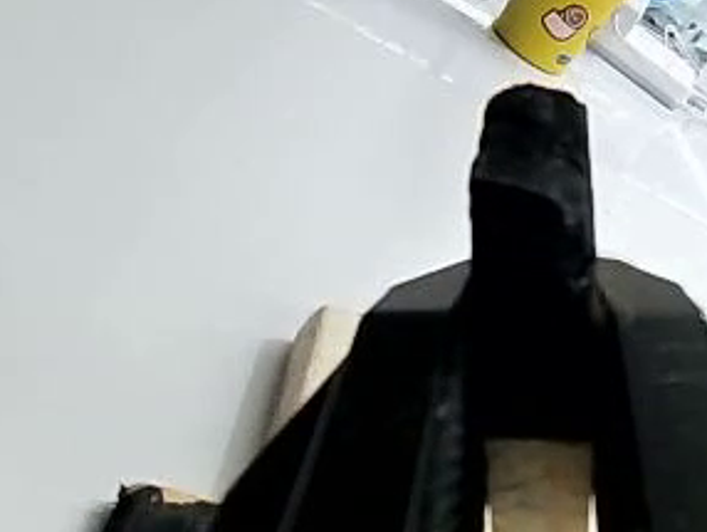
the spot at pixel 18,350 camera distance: 0.192 metres
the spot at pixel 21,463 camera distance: 0.173 metres
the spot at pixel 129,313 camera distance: 0.213 metres
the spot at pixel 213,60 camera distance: 0.325 metres
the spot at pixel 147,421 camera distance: 0.192 metres
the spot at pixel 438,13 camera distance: 0.521 metres
